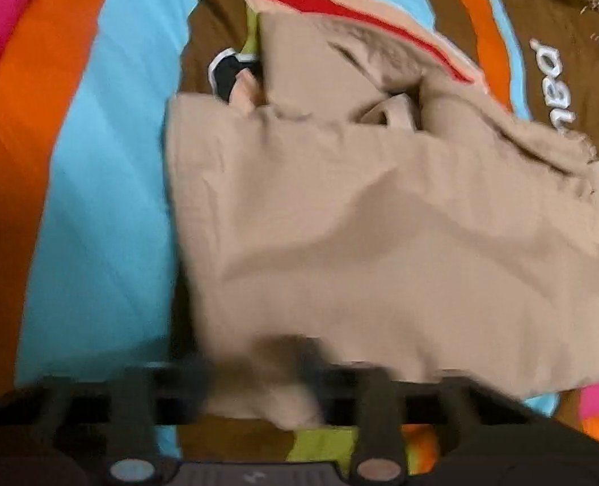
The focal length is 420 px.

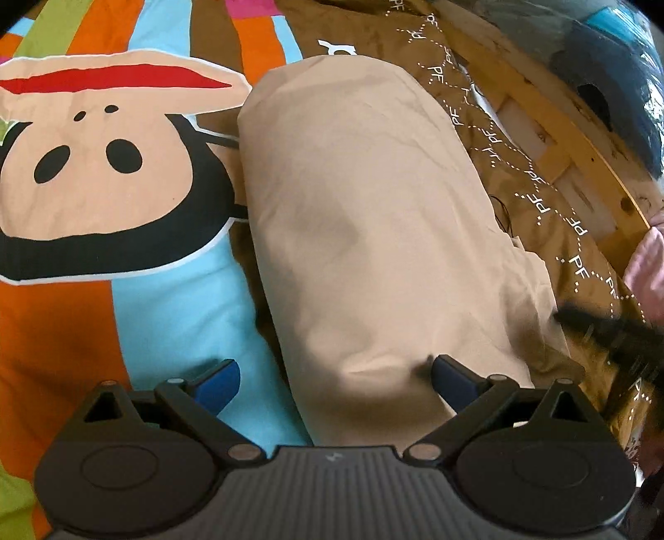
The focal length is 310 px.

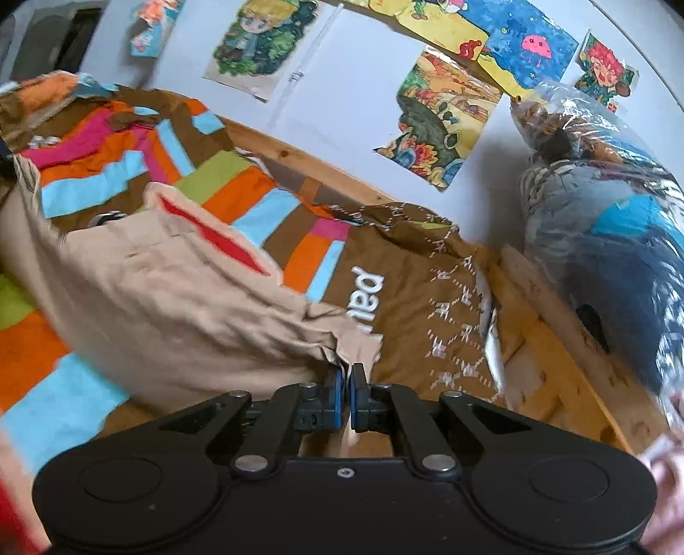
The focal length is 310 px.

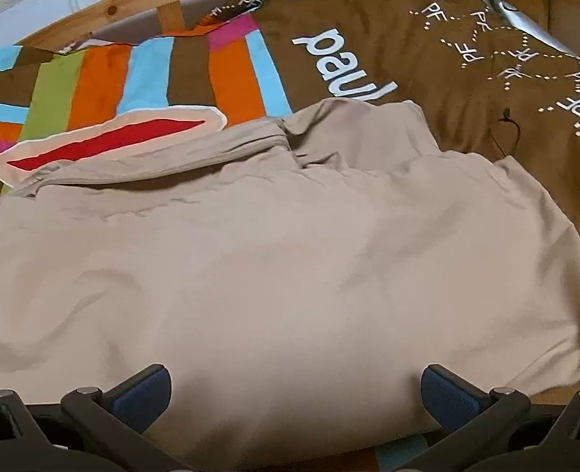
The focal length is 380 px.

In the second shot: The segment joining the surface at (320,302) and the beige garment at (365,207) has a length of 2.0 inches.
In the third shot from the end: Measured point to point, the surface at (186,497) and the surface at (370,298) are 4.2 inches apart.
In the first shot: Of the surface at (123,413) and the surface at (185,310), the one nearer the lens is the surface at (123,413).
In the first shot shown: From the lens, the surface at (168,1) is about 8.9 inches away.
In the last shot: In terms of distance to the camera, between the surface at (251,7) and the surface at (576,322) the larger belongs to the surface at (251,7).
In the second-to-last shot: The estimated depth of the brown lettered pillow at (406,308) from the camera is 25.0 inches.
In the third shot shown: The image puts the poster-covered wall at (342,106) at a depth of 31.5 inches.
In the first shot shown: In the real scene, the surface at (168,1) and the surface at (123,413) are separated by 9.6 inches, point to point.
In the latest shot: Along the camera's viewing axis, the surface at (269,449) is 6.4 inches out.
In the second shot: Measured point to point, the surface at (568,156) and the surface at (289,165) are 22.2 inches apart.
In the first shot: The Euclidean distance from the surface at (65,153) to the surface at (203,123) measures 2.5 inches.
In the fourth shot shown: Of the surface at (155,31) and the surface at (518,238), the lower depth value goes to the surface at (518,238).
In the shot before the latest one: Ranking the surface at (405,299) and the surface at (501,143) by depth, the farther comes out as the surface at (501,143).
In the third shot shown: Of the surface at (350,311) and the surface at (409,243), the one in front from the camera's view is the surface at (350,311).
